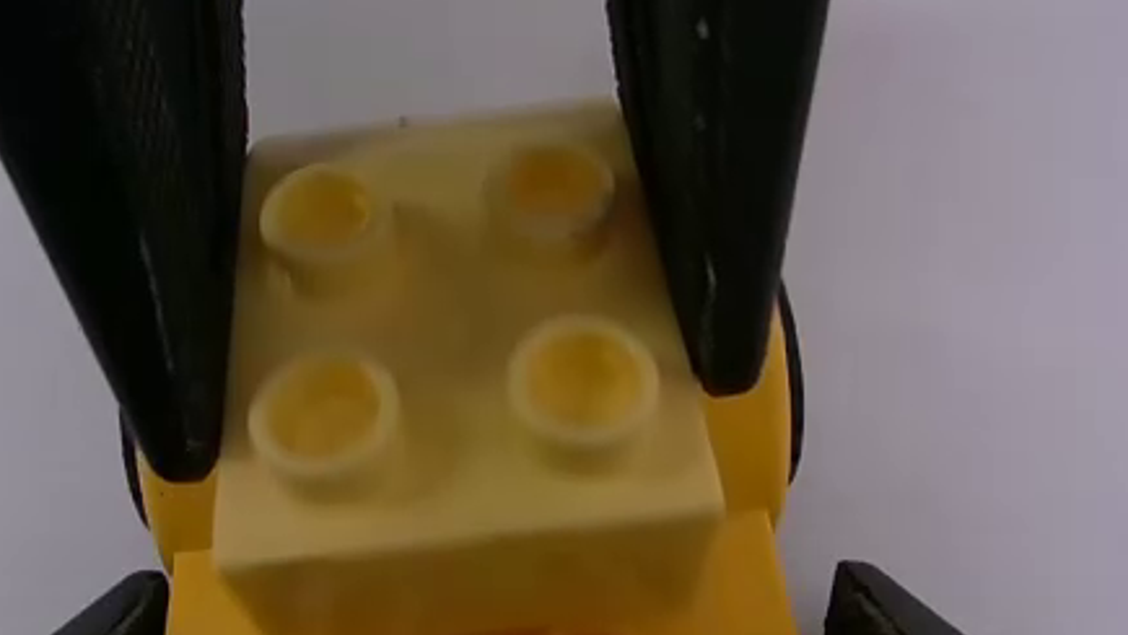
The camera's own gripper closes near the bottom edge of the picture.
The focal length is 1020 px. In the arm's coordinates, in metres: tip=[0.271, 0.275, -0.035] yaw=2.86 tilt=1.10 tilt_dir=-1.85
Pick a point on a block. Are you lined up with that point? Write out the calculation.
Block: at (462, 452)
Going straight down, the gripper lands at: (505, 628)
Offset right in the picture ≈ -0.003 m
Offset up in the picture ≈ 0.002 m
Picture right, in the arm's axes = (cos(yaw), sin(yaw)) = (cos(2.86), sin(2.86)) = (-0.961, 0.278)
Picture up, in the arm's axes = (-sin(yaw), cos(yaw)) = (-0.278, -0.961)
Move = offset right * picture right + offset up * picture up = -0.003 * (-0.961, 0.278) + 0.002 * (-0.278, -0.961) = (0.002, -0.003) m
Goal = tip + move = (0.271, 0.275) + (0.002, -0.003) = (0.273, 0.272) m
Distance to move = sqrt(0.002^2 + (-0.003)^2) = 0.004 m
Lined up (within 0.02 m)? 0.004 < 0.02, so yes
